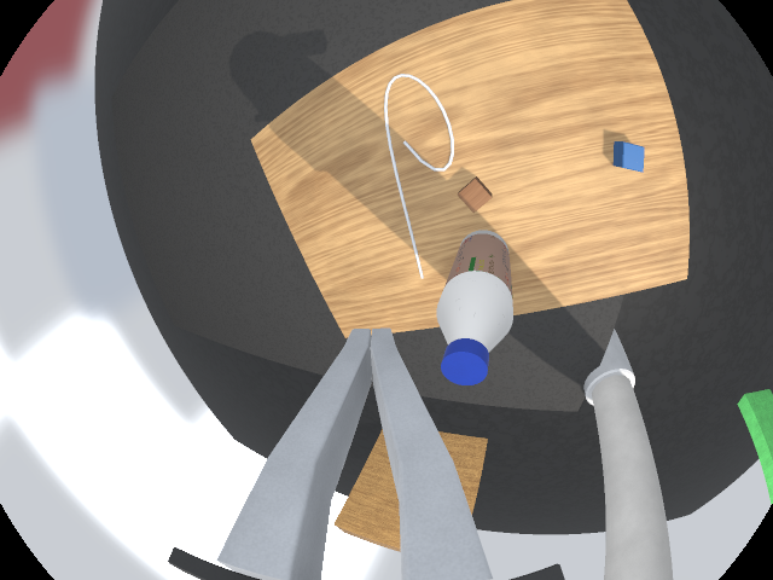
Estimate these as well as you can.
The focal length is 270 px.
Is the block at (475,195) left or right of the gripper, and by how much (centimetres)? Digits only. Count right as positive.
+10
Please report the distance between the fingertips and the cube at (628,156). (Unit: centimetres) Digits only.
30
How far is the bottle from the end of the gripper fingers (centimetres)? Digits only.
8
Quick one: fingertip distance to the point at (313,213) (centimetres)? Digits only.
29
What lateral correction lines the TCP up with the point at (323,82) (centimetres)? Digits only. Use signs: + is right.
-7
In this image, is the point at (317,259) less than 59cm from the tips of the fingers?
yes
